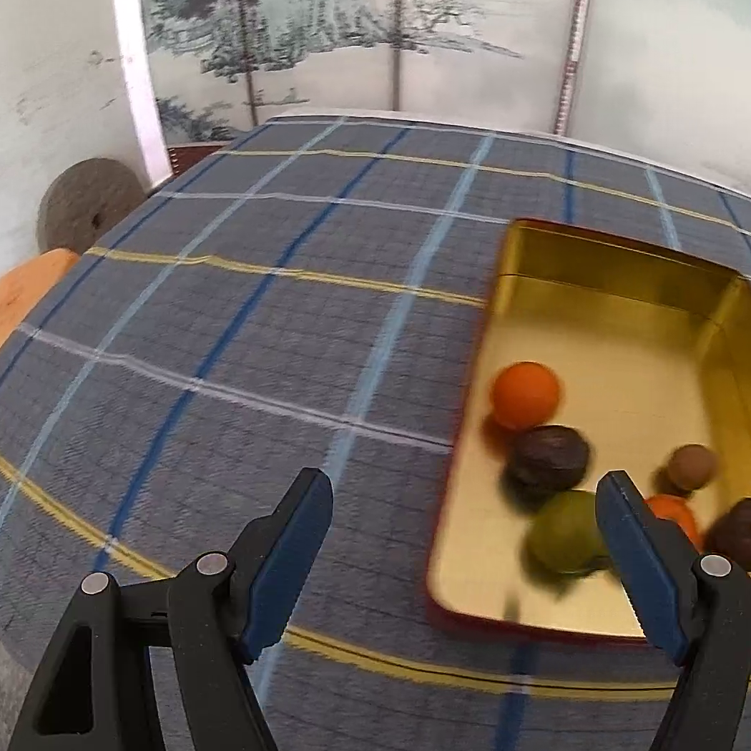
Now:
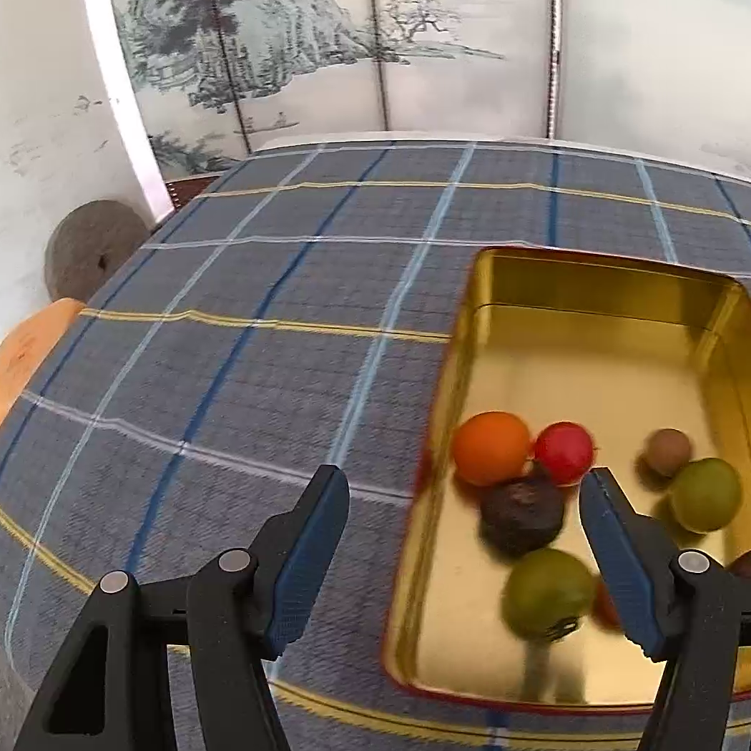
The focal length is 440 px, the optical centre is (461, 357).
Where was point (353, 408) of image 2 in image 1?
[379, 355]
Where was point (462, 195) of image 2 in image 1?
[482, 177]
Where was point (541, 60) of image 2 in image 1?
[557, 63]
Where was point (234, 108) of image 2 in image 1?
[246, 79]
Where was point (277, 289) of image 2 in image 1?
[300, 242]
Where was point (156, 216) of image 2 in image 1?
[154, 180]
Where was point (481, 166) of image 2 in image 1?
[500, 153]
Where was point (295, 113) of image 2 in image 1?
[307, 90]
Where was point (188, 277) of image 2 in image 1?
[205, 225]
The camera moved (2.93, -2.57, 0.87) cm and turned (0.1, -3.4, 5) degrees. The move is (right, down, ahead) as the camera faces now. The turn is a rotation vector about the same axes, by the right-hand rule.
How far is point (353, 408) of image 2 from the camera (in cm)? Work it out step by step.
Match in image 1: (379, 355)
Lens distortion: small
Corrected for the turn = (379, 355) rotated by (-0.1, 3.4, -5) degrees = (406, 362)
Disparity in x = 406 − 353 = 53 px
Pixels from centre = 406 − 461 = -55 px
Depth = (focal length × move right − pixels from centre × move ahead) ÷ disparity = (440 × 2.93 − (-55) × 0.87) ÷ 53 = (1289.2 − (-47.85)) ÷ 53 = 1337.05 ÷ 53 = 25.2 cm
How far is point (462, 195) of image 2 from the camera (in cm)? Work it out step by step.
Match in image 1: (482, 177)
Lens distortion: too large to triangulate
Depth by eye ≈ 40.6 cm
